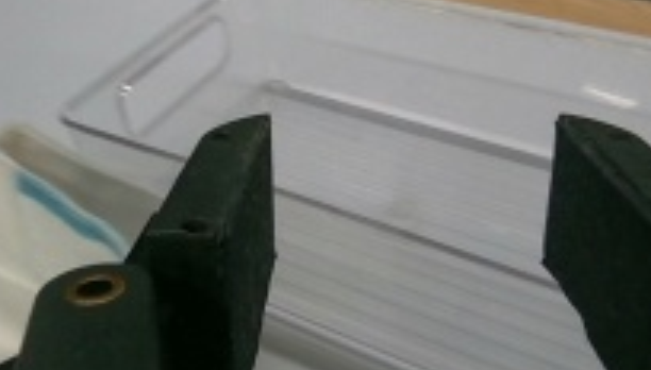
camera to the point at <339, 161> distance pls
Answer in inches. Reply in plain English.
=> The distance between the lens and the point at <339, 161> is 14.3 inches.
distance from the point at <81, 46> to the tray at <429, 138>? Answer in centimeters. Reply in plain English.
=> A string stretched from the point at <81, 46> to the tray at <429, 138> would measure 24.9 centimeters.
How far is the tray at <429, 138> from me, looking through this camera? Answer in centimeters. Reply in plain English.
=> Along the camera's viewing axis, the tray at <429, 138> is 37.1 centimeters out.
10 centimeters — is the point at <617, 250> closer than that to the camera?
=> Yes
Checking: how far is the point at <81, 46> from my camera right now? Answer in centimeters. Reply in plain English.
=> The point at <81, 46> is at a depth of 46.6 centimeters.
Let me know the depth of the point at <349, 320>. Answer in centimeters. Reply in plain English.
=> The point at <349, 320> sits 28.9 centimeters from the camera.
